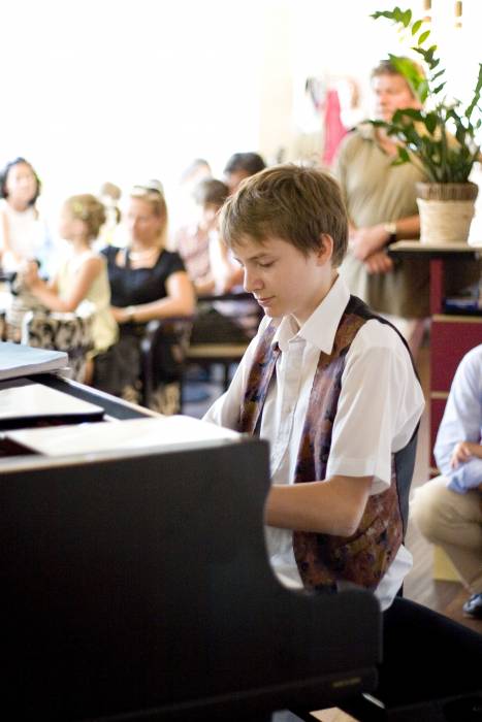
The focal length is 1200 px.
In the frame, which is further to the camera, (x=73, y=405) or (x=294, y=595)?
(x=73, y=405)

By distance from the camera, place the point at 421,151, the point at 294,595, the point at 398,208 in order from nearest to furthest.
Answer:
1. the point at 294,595
2. the point at 421,151
3. the point at 398,208

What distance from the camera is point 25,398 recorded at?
1.71 metres

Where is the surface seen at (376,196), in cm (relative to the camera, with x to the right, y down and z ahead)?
(58, -71, 518)

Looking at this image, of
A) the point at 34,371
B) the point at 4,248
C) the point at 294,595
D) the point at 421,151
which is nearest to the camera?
the point at 294,595

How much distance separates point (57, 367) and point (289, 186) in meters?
0.51

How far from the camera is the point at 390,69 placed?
16.1 ft

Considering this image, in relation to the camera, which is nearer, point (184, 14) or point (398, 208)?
point (398, 208)

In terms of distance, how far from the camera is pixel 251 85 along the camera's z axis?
9.12 metres

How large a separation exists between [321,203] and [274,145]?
24.6 ft

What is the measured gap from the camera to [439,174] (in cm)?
400

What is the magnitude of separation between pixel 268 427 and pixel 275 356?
0.12 meters

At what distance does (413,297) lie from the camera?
5.18 m

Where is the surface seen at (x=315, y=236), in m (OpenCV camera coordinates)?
(0.12, -0.20, 1.90)

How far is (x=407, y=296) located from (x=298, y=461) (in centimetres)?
332

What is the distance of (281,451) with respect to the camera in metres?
1.98

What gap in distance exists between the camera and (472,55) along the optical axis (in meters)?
6.67

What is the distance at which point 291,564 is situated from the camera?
191 centimetres

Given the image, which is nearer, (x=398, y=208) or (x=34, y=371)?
(x=34, y=371)

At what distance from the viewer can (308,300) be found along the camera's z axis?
195 centimetres

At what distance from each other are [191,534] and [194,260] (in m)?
5.52

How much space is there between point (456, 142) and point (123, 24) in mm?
4795

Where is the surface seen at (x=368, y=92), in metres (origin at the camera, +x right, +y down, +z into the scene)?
(0.91, -1.92, 8.61)
